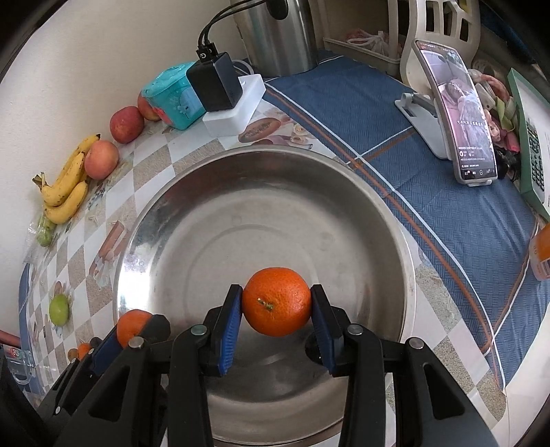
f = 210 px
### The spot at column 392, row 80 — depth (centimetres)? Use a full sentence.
The camera is separated from the spot at column 392, row 80 by 22.8 centimetres.

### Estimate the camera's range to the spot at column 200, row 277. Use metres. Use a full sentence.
The distance between the lens and the spot at column 200, row 277 is 0.169 metres.

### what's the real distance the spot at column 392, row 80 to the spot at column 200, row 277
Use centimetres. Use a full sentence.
As the crow flies, the spot at column 392, row 80 to the spot at column 200, row 277 is 38.6 centimetres.

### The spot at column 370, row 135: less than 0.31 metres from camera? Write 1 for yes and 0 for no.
1

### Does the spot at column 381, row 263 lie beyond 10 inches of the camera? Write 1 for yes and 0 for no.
0

